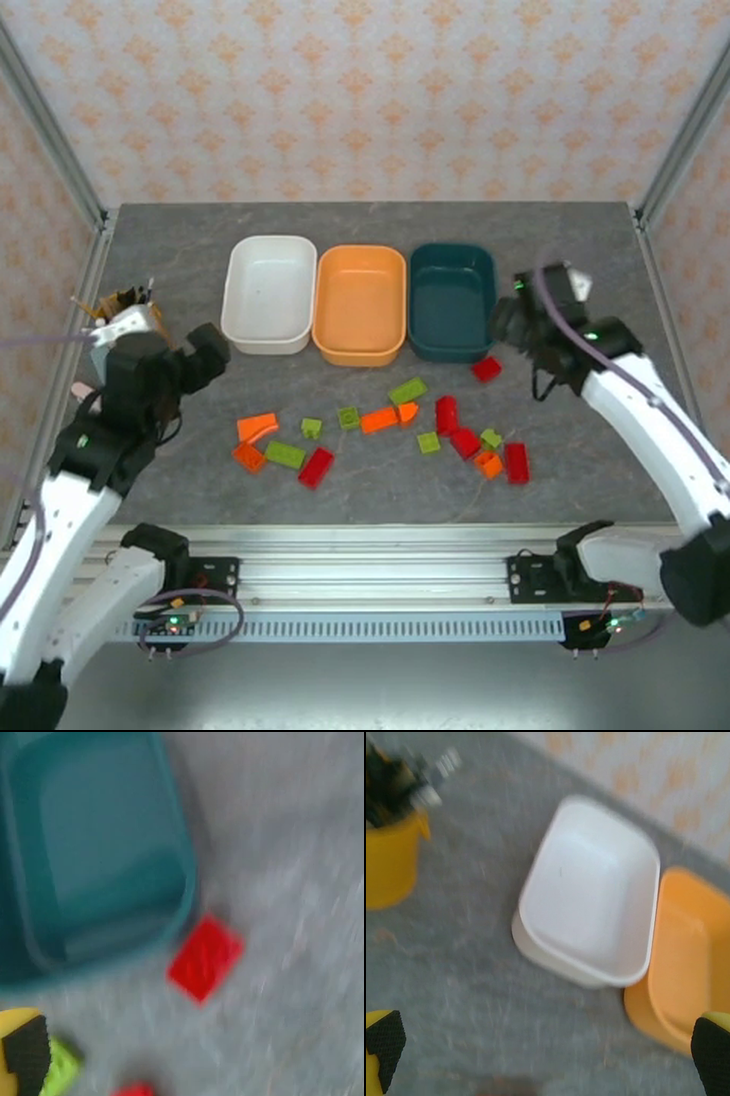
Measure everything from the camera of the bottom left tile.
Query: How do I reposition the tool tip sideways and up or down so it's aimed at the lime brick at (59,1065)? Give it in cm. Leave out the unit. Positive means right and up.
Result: [-11.0, -17.1]
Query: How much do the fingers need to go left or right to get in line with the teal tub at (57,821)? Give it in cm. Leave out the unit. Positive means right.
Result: -13.3
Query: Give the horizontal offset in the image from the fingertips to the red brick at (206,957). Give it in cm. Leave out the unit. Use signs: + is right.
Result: -1.0
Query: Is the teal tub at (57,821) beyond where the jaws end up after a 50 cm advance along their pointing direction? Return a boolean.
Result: False
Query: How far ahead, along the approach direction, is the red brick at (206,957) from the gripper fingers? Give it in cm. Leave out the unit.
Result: 15.1
